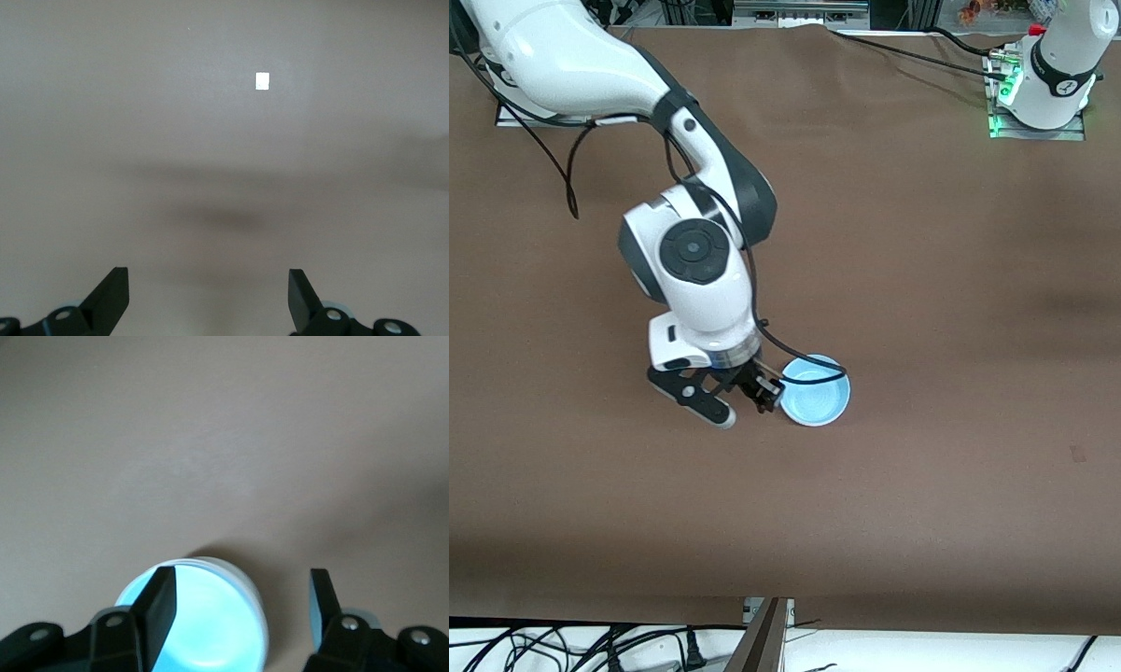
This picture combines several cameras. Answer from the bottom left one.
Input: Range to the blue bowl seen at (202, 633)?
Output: 0.322 meters
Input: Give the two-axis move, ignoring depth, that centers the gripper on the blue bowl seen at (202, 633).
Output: 0.044 meters to the left, 0.116 meters down
